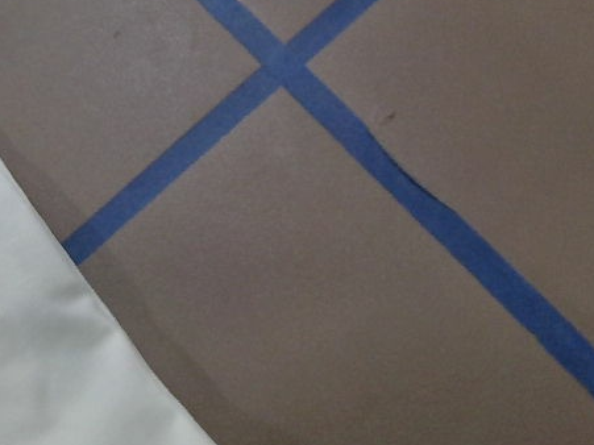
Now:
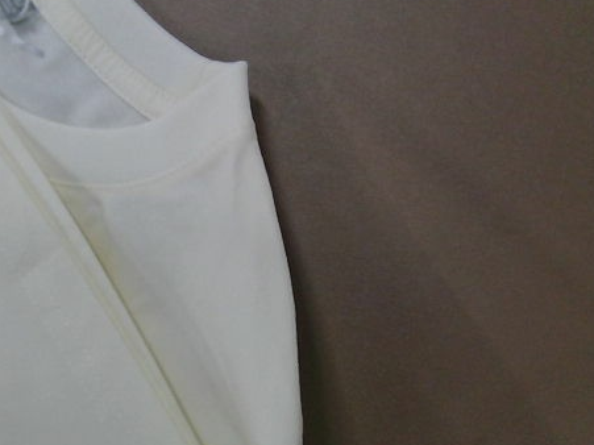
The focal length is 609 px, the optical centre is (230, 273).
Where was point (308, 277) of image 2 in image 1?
out of view
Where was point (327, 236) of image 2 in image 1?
out of view
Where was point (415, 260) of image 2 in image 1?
out of view
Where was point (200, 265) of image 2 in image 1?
out of view
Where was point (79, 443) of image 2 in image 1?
out of view
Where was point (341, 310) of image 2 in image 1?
out of view
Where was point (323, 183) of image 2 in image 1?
out of view
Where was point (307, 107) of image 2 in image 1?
out of view
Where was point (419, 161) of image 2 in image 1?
out of view
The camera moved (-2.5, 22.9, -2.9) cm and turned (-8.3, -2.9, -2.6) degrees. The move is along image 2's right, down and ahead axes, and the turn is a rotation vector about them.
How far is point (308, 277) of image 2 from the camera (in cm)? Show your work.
Same point in image 1: out of view, so can't triangulate
Depth by eye ≈ 20.2 cm
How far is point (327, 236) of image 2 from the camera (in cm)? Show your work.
Same point in image 1: out of view, so can't triangulate
Depth by eye ≈ 20.2 cm
